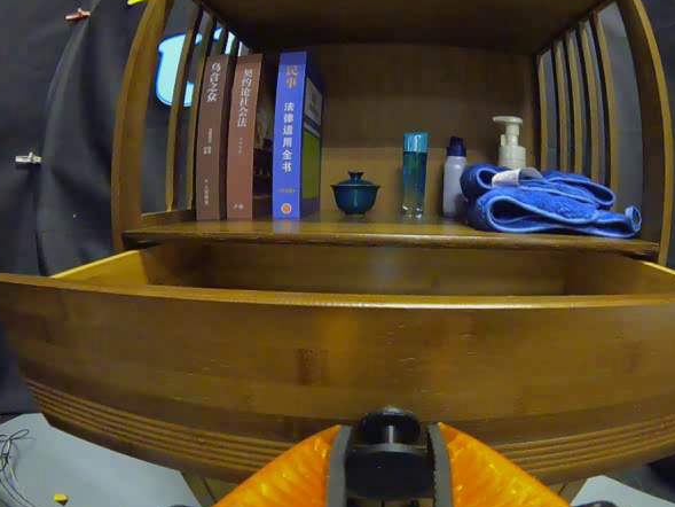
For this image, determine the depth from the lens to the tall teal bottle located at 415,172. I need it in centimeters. 56 centimeters
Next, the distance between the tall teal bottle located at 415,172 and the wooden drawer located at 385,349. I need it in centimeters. 47 centimeters
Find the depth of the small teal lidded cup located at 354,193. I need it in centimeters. 54 centimeters
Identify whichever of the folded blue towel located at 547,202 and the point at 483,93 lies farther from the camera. The point at 483,93
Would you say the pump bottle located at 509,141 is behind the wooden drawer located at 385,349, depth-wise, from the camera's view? Yep
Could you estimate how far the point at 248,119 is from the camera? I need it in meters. 0.48 meters
